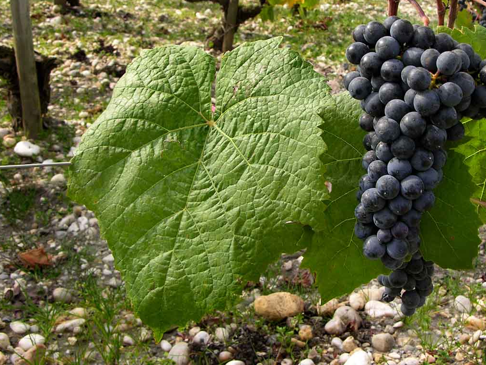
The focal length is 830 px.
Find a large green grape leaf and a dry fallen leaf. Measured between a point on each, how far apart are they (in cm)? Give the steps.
Large green grape leaf: at (204, 173), depth ≈ 51.8 cm
Dry fallen leaf: at (35, 258), depth ≈ 118.9 cm
Difference in the image plane ≈ 32.6 cm
Depth difference = 118.9 - 51.8 = 67.1 cm
Total distance = sqrt(difference in the image plane^2 + depth difference^2) = sqrt(32.6^2 + 67.1^2) = 74.6 cm
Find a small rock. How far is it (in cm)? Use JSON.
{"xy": [278, 306], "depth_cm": 106.7}
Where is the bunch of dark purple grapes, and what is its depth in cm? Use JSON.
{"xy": [410, 136], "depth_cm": 46.1}
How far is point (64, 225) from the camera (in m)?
1.313
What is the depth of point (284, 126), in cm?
50.5
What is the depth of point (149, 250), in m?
0.504
